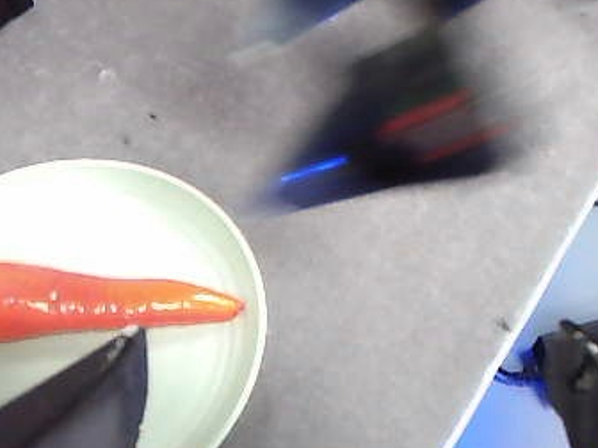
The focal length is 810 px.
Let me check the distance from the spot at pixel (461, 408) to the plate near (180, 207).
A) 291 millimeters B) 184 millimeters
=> B
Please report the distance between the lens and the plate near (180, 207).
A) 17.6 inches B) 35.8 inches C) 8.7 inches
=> A
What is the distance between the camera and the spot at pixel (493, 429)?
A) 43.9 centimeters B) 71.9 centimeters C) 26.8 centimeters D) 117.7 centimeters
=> D
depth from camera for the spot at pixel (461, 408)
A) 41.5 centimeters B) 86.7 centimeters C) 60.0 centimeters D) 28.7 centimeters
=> A
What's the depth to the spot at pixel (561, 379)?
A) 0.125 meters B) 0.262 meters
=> A
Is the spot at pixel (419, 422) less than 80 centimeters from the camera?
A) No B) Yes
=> B
